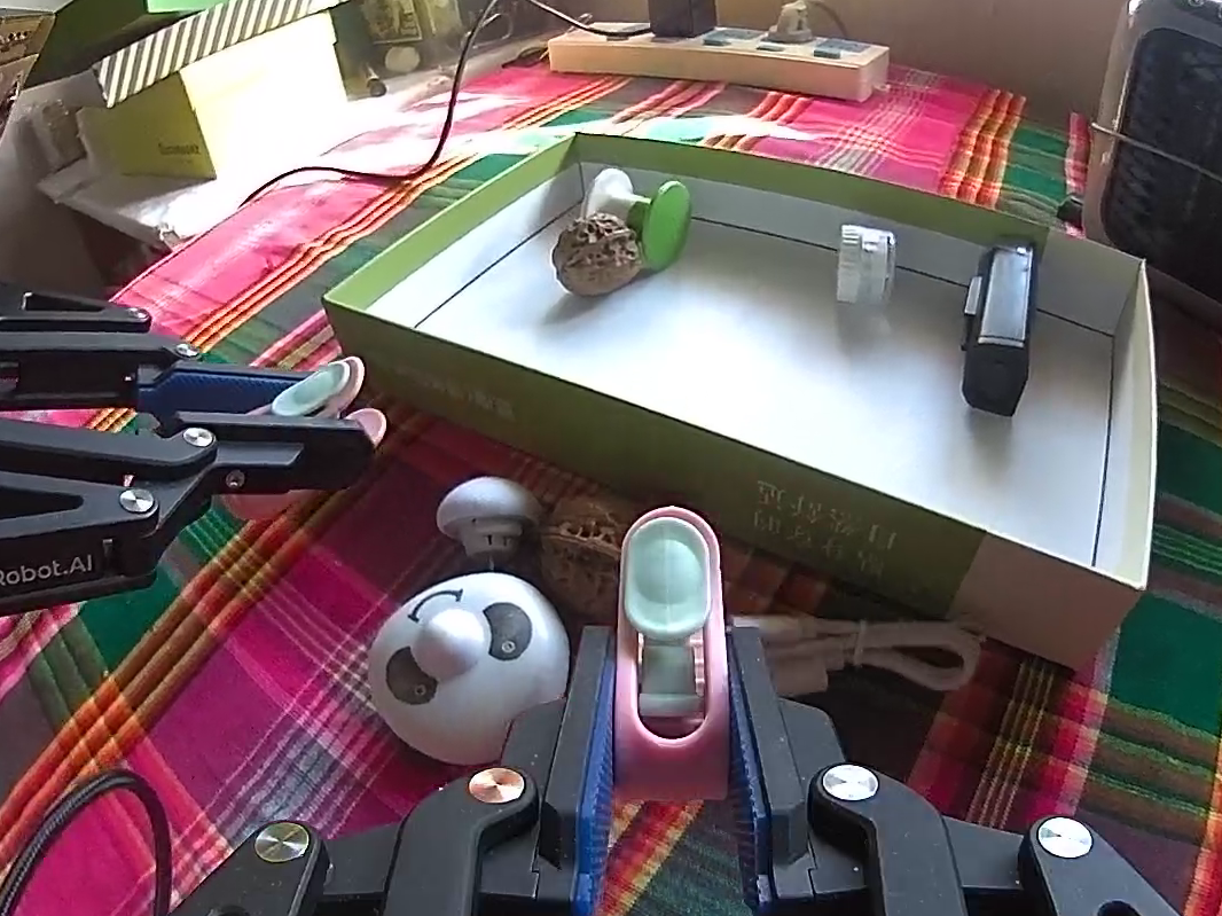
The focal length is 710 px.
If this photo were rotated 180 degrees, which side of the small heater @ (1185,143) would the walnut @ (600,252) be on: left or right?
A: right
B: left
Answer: A: right
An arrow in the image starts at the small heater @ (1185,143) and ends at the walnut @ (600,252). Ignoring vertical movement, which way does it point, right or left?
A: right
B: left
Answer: B: left
